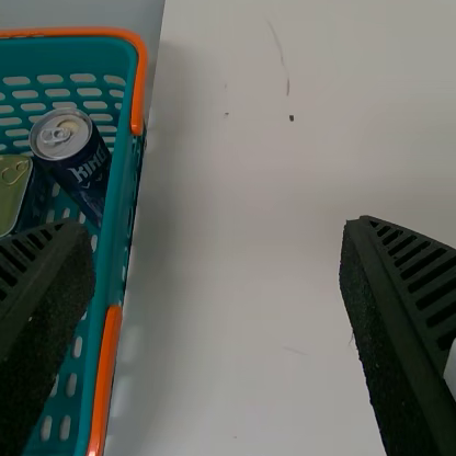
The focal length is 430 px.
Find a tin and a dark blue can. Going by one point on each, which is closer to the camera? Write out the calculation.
Tin: pixel (10, 200), depth ≈ 45.9 cm
Dark blue can: pixel (66, 141), depth ≈ 36.3 cm
Depths: 36.3 < 45.9
Closer to the camera: dark blue can
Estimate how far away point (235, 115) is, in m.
0.39
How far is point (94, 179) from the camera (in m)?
0.39
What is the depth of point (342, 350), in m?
0.29
